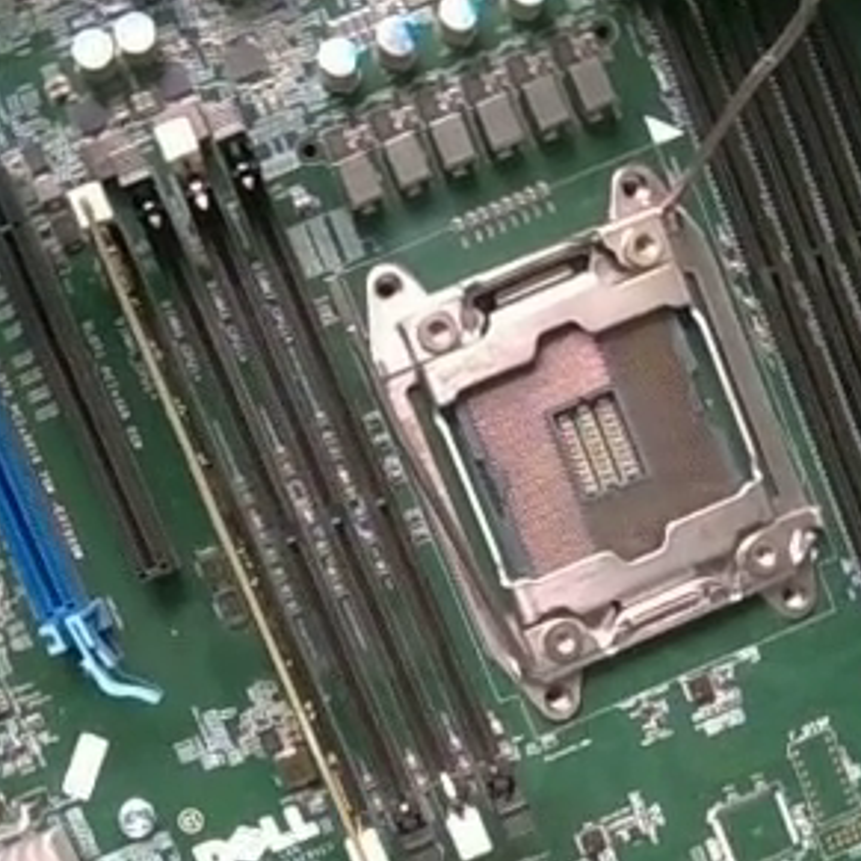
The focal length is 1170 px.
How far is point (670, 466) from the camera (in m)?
0.248
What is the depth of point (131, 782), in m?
0.249
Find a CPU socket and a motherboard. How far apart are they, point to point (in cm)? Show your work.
CPU socket: pixel (593, 445), depth ≈ 24.7 cm
Motherboard: pixel (232, 424), depth ≈ 24.3 cm
Gap in the image plane ≈ 7.6 cm
Depth gap = 24.7 - 24.3 = 0.4 cm
Distance = sqrt(gap in the image plane^2 + depth gap^2) = sqrt(7.6^2 + 0.4^2) = 7.6 cm
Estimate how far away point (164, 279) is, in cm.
24.1
